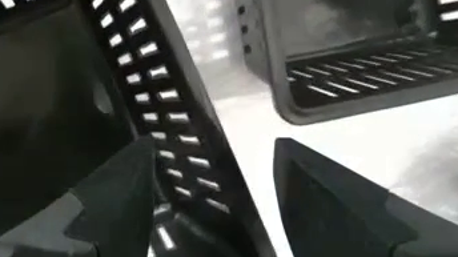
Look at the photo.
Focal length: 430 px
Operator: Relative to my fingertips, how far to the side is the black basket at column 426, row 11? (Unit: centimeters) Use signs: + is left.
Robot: -10.9
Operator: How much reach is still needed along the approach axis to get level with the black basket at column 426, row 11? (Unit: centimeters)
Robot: 10.7
